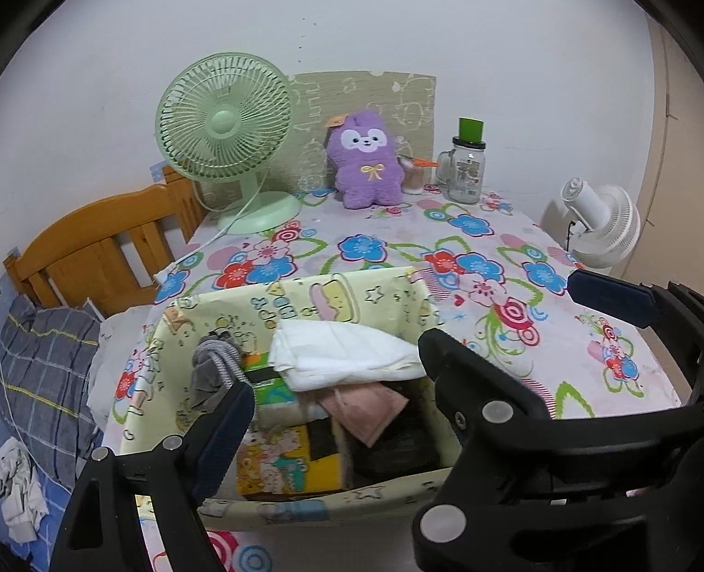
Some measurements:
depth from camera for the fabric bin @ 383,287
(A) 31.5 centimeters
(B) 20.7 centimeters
B
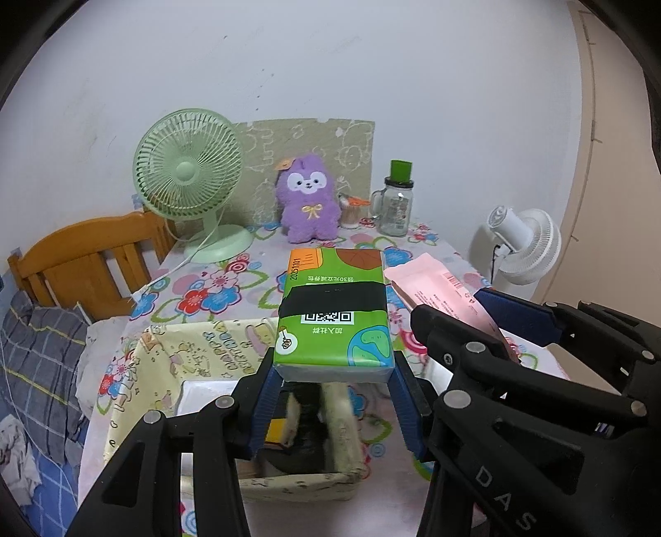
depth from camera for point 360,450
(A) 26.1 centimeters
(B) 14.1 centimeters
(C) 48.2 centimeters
B
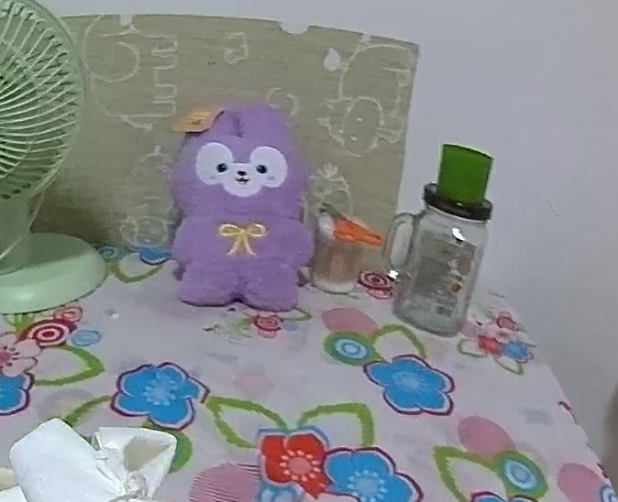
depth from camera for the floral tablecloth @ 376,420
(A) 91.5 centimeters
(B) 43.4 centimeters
B
